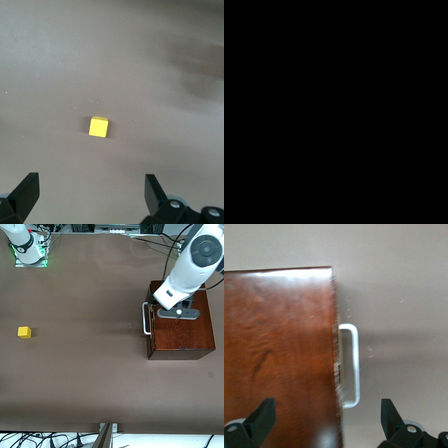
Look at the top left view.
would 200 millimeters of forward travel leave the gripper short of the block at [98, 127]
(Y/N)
Y.
